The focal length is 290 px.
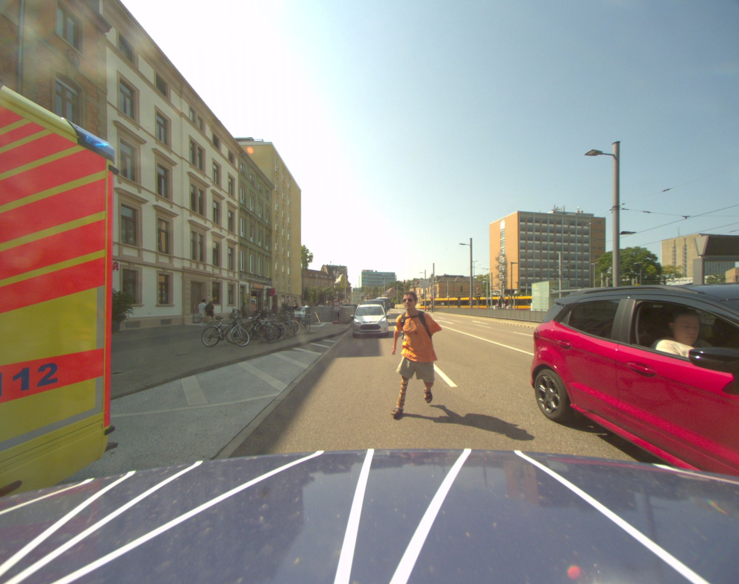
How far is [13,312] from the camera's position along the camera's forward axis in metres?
1.59

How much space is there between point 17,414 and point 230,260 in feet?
94.6

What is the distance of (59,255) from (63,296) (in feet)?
0.86

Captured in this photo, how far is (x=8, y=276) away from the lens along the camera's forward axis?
1568mm

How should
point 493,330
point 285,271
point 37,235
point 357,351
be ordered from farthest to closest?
1. point 285,271
2. point 493,330
3. point 357,351
4. point 37,235

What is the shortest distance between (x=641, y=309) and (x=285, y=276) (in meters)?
43.8

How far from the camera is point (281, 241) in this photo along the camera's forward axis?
41.8m

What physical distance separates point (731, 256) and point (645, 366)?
12334 mm

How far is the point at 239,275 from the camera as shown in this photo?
28.5 meters

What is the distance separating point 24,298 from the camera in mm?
1639

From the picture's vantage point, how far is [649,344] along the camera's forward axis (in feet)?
8.11

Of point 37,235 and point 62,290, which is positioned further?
point 62,290

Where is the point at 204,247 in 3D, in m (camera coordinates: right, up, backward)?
(-13.02, 3.40, -22.65)

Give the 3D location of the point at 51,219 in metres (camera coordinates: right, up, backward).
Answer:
(-1.95, 0.44, -1.78)

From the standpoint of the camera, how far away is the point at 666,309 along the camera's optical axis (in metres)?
2.39

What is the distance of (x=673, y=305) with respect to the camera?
8.43 ft

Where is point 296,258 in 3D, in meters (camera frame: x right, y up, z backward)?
(-12.70, 5.65, -49.28)

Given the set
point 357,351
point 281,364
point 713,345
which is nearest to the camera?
point 713,345

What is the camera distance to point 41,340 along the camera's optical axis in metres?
1.70

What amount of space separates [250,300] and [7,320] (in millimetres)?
31407

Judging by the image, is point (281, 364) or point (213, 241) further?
point (213, 241)

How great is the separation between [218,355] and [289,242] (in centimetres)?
3922

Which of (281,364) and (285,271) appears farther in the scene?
(285,271)
